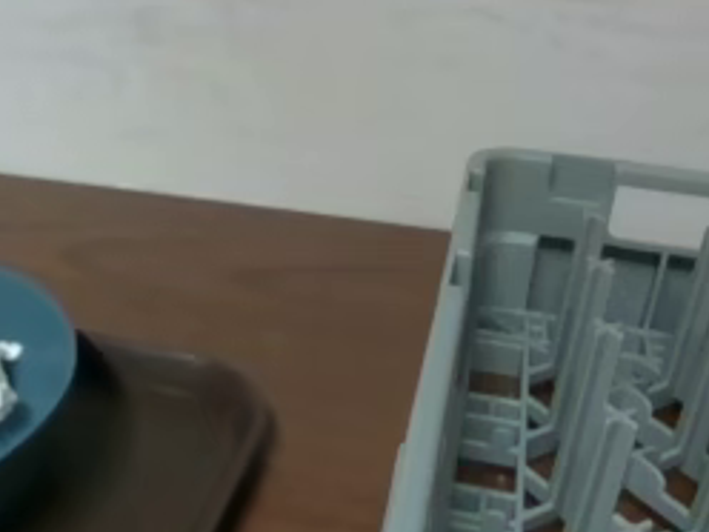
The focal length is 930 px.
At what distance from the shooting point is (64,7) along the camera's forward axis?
1.928ft

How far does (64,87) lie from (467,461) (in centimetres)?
38.4

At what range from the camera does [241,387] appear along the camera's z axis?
0.42 m

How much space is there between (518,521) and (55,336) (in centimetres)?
19.8

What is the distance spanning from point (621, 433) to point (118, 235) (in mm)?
380

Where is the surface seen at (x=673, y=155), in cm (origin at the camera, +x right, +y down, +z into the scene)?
(18.9, -6.5, 57.7)

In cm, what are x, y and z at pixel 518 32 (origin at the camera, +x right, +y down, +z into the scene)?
(9.4, -13.4, 56.0)

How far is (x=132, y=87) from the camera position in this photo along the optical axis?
60.4cm

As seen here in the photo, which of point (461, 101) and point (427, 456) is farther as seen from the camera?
point (461, 101)

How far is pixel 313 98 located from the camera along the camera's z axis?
591 mm

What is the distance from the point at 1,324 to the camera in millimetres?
400

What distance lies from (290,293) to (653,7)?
259 mm

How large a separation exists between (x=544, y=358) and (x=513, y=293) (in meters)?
0.05

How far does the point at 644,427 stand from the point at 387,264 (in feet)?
0.66

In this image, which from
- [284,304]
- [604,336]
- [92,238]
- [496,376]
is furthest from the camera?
[92,238]

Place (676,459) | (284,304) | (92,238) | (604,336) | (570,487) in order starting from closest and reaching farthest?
(604,336), (570,487), (676,459), (284,304), (92,238)

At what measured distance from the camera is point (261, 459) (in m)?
0.39

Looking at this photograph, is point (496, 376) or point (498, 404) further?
point (496, 376)

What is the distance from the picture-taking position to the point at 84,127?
620 millimetres

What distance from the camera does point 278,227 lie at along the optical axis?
601mm

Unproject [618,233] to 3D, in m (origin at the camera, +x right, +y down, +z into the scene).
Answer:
(0.136, -0.016, 0.499)

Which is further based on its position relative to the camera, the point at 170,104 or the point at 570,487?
the point at 170,104

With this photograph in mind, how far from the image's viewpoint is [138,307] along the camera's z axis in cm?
49.6
